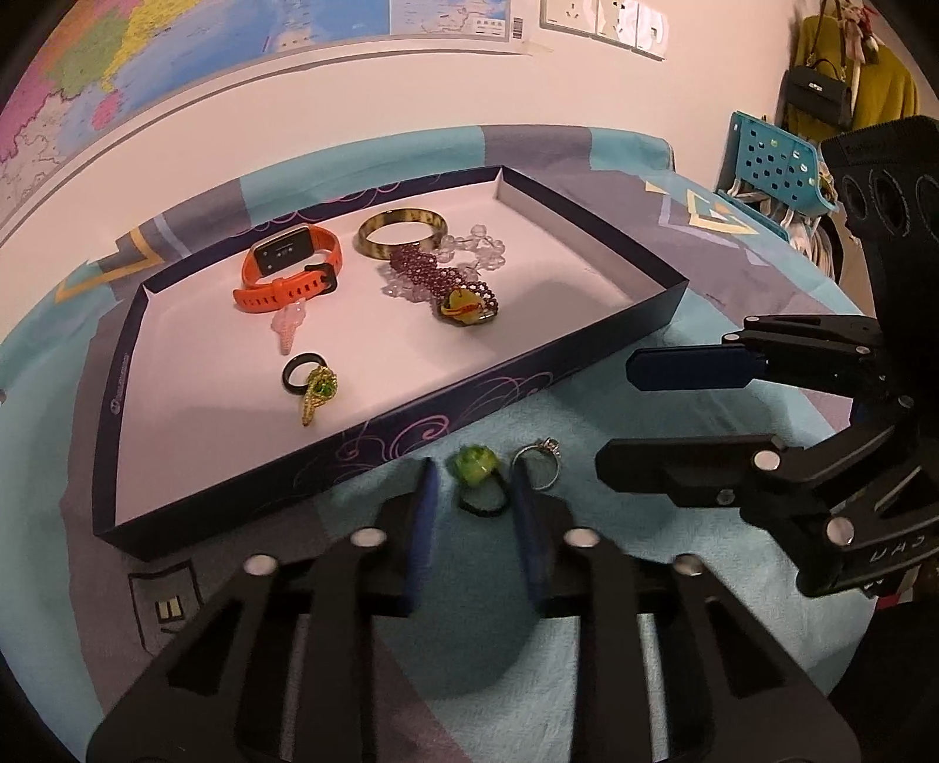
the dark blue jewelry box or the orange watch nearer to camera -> The dark blue jewelry box is nearer.
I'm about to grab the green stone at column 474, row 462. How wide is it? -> Maybe 0.015 m.
